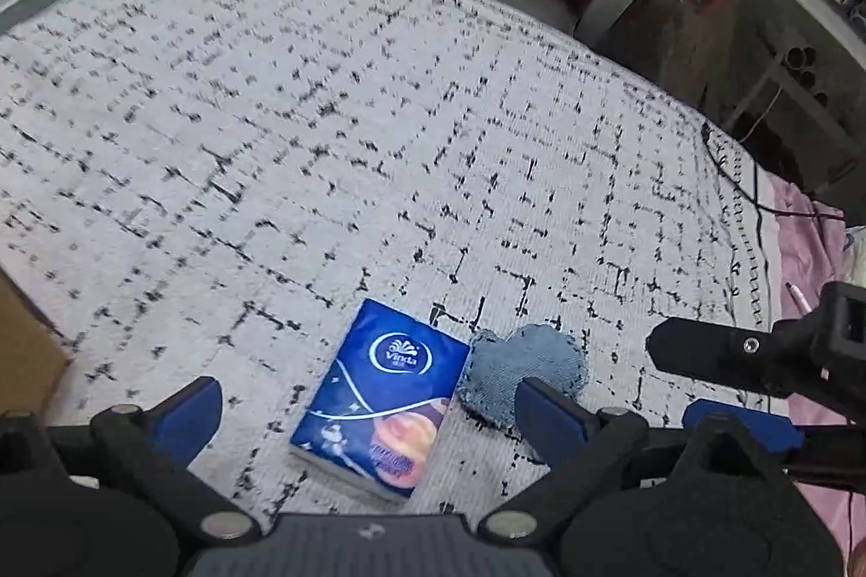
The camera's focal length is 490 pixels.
How far off is the patterned bedspread at pixel x=310, y=125 from whoever took this picture, in centimetres?
28.8
Jaw opening for the blue tissue pack at pixel x=385, y=398, in centimetres?
4.9
what is distance of the blue tissue pack at pixel x=385, y=398 to the camera
Measure in centimetres.
18.2
